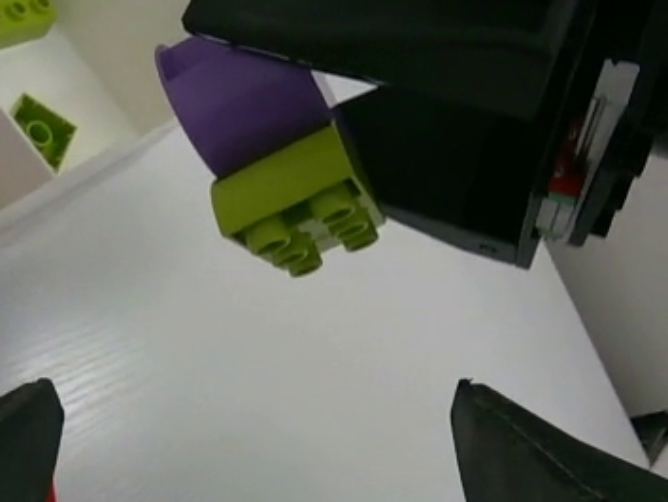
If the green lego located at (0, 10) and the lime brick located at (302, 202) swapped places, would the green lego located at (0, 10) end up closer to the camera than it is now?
yes
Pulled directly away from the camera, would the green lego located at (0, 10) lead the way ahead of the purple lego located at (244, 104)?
yes
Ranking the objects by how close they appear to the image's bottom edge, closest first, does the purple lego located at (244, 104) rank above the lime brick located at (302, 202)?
no
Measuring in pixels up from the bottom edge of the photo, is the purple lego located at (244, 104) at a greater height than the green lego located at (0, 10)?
no
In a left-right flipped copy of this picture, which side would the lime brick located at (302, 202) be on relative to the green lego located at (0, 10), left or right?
left
